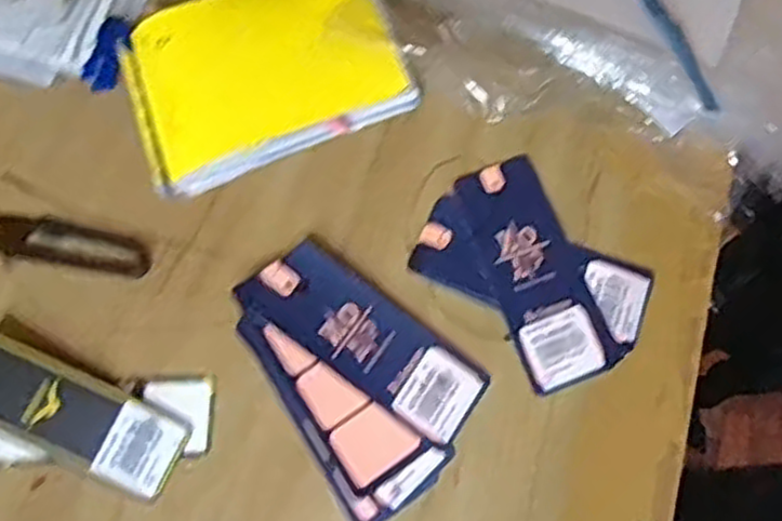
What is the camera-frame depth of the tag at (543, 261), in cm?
41.4
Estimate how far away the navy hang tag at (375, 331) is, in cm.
39.7
